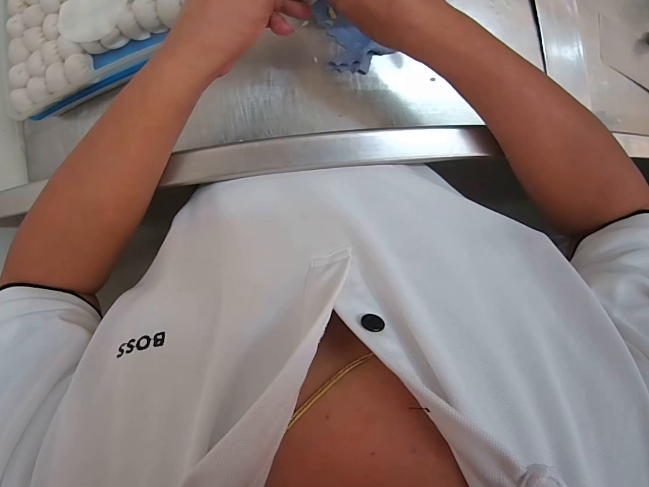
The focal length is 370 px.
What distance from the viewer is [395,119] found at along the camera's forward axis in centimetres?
43.4

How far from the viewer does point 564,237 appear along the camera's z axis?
25.9cm

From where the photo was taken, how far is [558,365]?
147 mm

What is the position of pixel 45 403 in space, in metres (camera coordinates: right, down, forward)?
(-0.151, 0.090, 0.146)

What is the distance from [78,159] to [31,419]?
18.1 centimetres

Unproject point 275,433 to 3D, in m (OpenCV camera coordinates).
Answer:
(-0.017, 0.071, 0.123)

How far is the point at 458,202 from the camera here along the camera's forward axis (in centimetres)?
25.9

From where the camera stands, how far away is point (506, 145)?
0.26 m

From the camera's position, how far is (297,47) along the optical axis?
40.6 centimetres

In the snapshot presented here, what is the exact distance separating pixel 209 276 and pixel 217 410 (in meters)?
0.09

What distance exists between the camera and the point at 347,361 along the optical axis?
0.17m

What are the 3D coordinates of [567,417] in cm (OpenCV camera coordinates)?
(11.2, 7.7, 12.6)

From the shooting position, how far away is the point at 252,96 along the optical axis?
418 mm

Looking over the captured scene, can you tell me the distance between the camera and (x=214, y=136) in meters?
0.43
